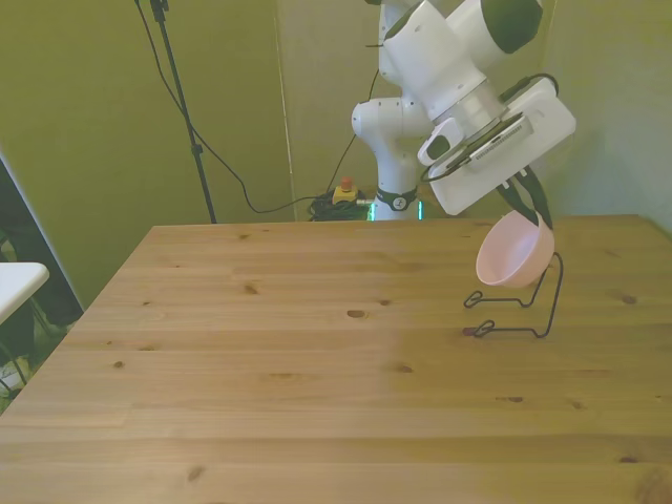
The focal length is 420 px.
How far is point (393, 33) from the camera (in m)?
0.520
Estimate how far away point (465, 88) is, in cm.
51.3
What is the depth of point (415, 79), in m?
0.526
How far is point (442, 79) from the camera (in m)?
0.513
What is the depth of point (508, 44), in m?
0.542
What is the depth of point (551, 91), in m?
0.524
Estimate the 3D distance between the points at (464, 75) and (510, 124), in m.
0.090
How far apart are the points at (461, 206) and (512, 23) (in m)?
0.234
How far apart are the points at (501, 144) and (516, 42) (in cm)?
13.1
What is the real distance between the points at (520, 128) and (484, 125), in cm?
5.8
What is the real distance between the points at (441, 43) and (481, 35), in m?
0.076
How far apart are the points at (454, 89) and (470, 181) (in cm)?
12.2
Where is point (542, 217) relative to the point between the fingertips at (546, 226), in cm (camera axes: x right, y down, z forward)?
-0.8, -1.2, -0.4
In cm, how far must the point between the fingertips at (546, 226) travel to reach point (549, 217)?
1.8
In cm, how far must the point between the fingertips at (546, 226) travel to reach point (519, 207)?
5.3
